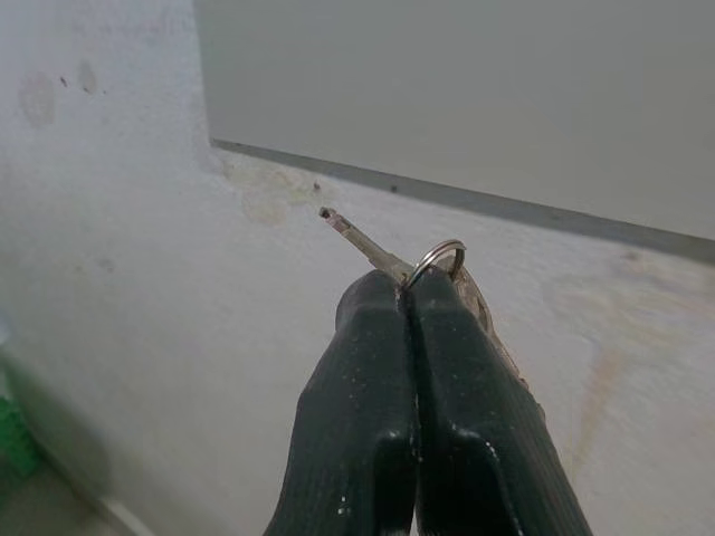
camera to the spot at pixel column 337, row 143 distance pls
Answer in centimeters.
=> About 26.4 centimeters
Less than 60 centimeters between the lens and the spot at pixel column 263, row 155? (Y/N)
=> Y
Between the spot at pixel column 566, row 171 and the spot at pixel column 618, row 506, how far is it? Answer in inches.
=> About 7.6 inches
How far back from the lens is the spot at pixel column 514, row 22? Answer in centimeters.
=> About 19.1 centimeters
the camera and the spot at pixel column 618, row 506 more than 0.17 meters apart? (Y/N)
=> Y
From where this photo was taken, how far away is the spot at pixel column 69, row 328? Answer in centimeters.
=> About 63.4 centimeters
